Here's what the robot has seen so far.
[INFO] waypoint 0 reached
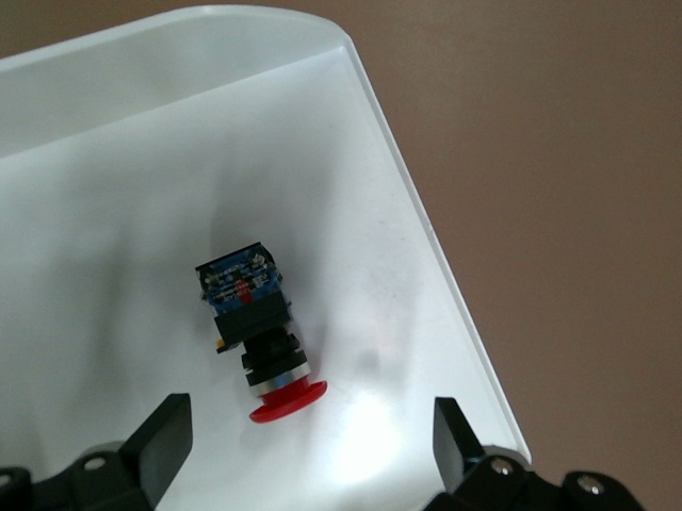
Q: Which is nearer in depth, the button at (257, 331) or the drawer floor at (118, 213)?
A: button
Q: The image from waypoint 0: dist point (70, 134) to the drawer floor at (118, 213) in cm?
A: 5.0
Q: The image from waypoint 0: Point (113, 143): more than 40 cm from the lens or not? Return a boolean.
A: false
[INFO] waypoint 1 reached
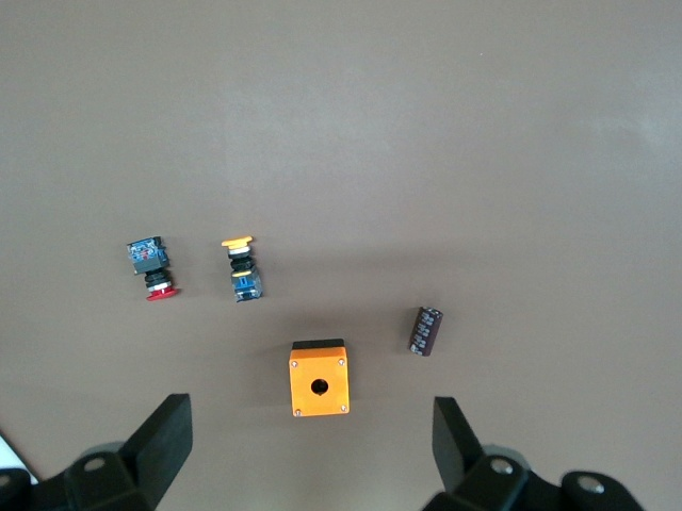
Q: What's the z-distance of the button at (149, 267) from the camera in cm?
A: 51.7
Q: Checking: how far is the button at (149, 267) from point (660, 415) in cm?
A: 76.9
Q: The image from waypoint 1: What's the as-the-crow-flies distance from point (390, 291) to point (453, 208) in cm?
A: 14.0
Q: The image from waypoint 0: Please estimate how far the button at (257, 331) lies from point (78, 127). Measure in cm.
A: 14.6
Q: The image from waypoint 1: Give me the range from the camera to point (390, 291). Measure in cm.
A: 56.7
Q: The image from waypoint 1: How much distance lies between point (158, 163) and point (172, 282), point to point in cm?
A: 15.6
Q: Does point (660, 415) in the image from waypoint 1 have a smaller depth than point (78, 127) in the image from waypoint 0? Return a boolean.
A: false
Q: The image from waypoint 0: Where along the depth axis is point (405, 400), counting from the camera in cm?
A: 22.1
